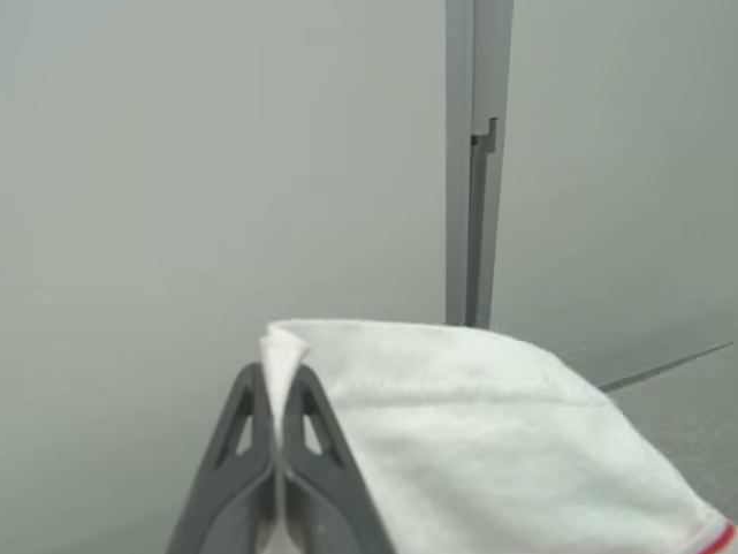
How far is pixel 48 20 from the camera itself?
1.115ft

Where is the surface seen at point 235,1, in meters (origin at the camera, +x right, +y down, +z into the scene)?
(-0.089, -0.182, 0.383)

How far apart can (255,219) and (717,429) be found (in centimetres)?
36.4

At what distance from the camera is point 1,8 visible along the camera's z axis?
32.6 centimetres

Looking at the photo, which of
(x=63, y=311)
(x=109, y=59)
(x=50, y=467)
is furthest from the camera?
(x=50, y=467)

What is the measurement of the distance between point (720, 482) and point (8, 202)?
502 millimetres

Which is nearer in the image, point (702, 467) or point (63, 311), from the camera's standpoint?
point (702, 467)

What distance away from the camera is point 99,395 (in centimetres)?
45.4

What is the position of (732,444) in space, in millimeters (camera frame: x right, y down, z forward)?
(239, 111, 389)

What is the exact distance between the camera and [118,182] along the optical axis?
398mm

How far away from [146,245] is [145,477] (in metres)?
0.234

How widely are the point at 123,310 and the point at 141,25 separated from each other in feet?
0.680

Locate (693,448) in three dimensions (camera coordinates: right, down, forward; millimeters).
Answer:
(213, 114, 387)

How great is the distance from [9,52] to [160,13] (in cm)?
9.8

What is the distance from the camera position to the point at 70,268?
407 mm

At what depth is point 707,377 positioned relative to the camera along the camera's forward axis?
1.499 feet

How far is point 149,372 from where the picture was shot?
46.2 centimetres

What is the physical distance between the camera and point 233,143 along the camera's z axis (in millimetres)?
421

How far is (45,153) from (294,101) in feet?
0.589

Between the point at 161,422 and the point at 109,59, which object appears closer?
the point at 109,59

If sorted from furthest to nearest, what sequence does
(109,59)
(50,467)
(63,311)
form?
(50,467) → (63,311) → (109,59)

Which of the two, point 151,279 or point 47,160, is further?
point 151,279

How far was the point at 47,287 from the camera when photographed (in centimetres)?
40.5
